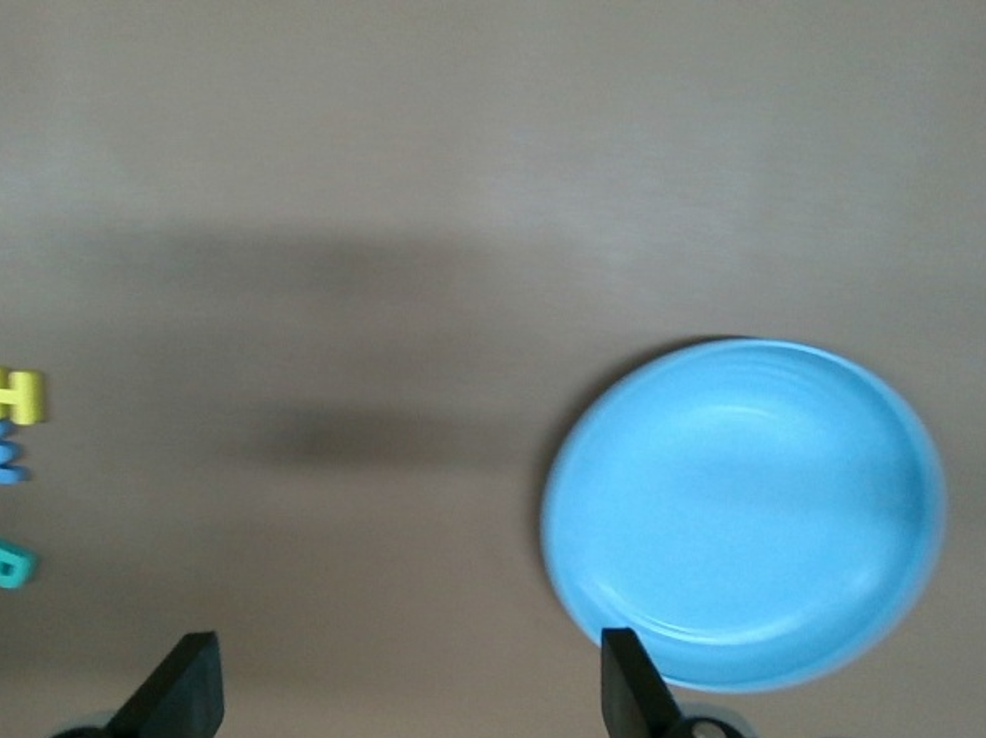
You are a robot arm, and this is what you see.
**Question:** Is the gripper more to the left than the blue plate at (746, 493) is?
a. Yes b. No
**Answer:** a.

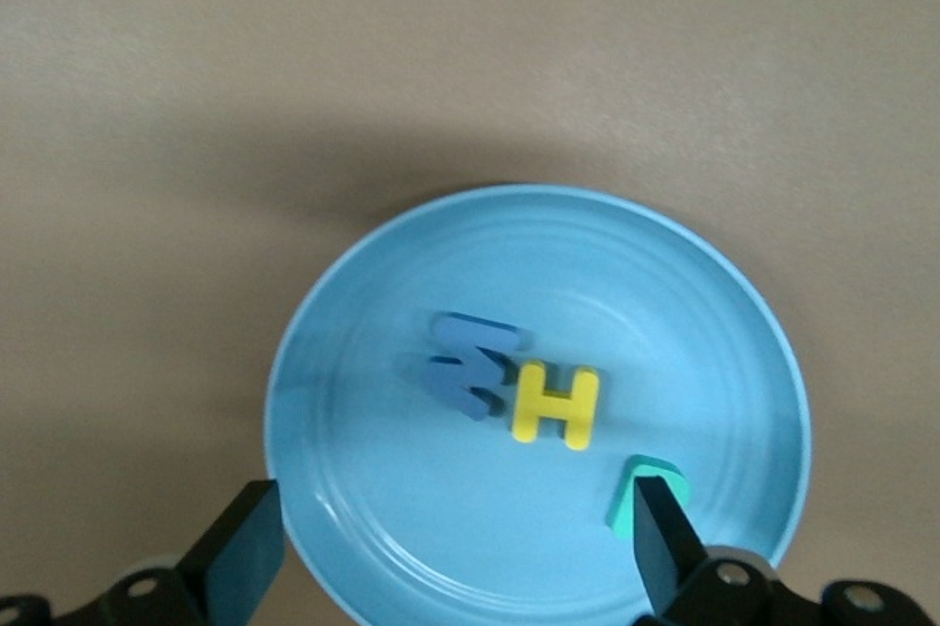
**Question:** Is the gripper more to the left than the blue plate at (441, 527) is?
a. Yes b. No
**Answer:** b.

